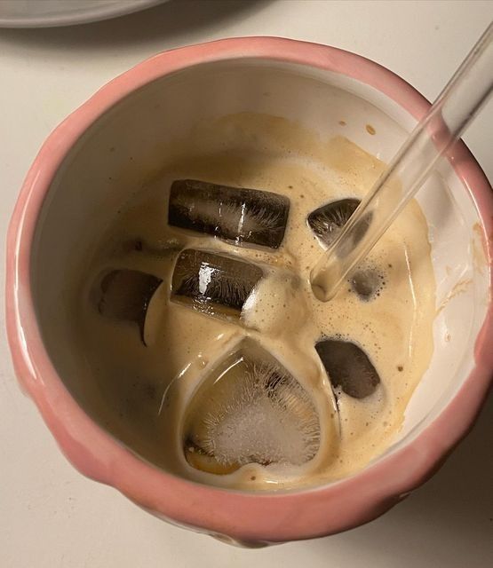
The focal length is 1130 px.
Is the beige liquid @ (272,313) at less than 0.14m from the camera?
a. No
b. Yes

a. No

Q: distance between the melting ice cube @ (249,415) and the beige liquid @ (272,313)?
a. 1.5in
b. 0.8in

b. 0.8in

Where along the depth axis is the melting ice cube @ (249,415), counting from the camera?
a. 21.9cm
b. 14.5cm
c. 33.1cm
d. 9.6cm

a. 21.9cm

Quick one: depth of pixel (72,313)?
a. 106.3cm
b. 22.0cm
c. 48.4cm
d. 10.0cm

b. 22.0cm

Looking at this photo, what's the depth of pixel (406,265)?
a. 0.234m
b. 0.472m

a. 0.234m

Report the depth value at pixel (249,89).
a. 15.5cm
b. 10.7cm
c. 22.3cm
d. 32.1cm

c. 22.3cm

